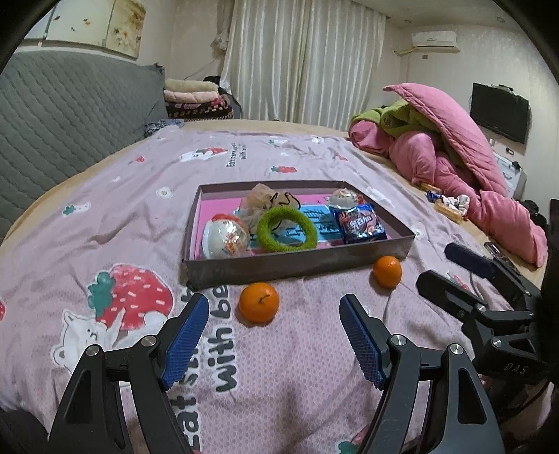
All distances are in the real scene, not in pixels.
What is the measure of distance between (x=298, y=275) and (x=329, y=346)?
9.0 centimetres

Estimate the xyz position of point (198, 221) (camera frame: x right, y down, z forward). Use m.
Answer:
(-0.119, -0.028, 0.317)

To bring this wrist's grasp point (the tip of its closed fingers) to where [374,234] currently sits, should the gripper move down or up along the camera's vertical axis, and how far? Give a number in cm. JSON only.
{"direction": "up", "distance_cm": 4.2}

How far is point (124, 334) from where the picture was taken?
146 mm

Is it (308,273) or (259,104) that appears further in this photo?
(259,104)

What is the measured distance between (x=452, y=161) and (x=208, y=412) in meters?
0.952

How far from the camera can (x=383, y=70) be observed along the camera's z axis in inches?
85.52

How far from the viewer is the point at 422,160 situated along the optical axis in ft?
1.875

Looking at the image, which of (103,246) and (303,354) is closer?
(303,354)

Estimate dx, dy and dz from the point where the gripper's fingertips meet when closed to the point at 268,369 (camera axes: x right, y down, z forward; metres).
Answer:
(-0.006, 0.069, 0.019)

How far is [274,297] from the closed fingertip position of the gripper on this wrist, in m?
0.064

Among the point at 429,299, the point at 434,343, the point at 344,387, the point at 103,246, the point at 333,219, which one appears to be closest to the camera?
the point at 429,299

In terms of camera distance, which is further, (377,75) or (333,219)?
(377,75)

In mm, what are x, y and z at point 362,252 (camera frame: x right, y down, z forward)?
(104, 15, 245)

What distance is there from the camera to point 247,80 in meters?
2.160

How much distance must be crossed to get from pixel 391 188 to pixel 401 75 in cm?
337.0

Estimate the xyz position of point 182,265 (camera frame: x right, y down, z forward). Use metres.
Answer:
(-0.109, 0.031, 0.233)

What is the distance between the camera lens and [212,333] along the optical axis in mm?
172

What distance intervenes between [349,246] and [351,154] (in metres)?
0.681

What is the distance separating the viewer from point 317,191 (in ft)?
1.423

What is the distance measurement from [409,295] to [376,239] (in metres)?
0.085

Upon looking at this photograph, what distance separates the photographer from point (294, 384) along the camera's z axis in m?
0.139

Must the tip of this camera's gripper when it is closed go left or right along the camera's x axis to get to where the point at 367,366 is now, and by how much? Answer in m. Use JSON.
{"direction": "right", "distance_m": 0.038}

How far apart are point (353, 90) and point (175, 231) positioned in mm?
3181

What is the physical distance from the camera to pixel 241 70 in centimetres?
203.8

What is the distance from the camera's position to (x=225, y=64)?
1.947 m

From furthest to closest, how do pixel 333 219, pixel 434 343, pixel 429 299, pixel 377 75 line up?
1. pixel 377 75
2. pixel 333 219
3. pixel 434 343
4. pixel 429 299
